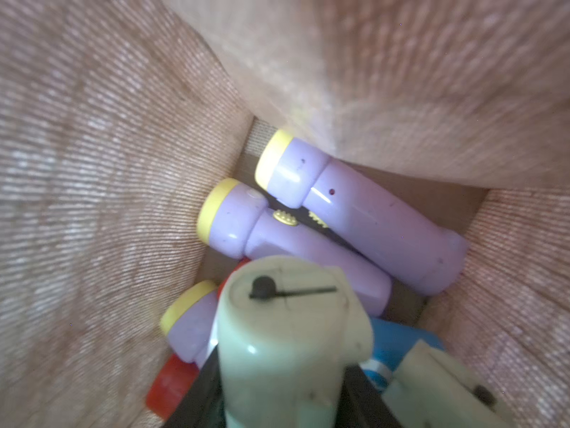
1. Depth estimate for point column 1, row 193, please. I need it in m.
0.059 m from the camera.
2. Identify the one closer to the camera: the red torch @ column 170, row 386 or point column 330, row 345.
Point column 330, row 345 is closer.
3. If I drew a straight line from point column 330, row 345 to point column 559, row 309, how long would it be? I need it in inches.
About 3.3 in apart.
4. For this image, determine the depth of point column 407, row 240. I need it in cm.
About 13.5 cm from the camera.
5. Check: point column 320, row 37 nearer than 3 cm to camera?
no
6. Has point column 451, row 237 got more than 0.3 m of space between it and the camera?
no
